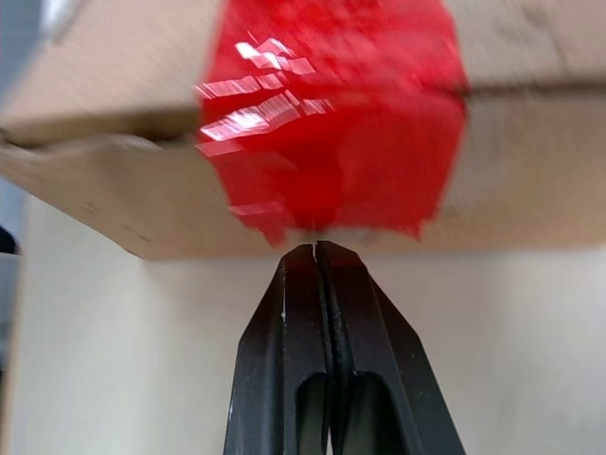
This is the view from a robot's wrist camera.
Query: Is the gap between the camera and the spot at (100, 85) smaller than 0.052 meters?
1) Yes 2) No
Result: 2
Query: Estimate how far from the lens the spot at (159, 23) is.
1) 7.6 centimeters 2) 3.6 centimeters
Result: 1
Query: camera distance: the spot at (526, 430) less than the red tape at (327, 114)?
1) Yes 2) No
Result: 2
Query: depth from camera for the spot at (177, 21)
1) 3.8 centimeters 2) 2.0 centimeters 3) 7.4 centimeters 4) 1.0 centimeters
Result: 3
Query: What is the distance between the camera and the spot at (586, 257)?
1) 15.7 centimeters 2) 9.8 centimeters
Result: 2
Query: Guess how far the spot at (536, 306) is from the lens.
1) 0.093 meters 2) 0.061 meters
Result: 1
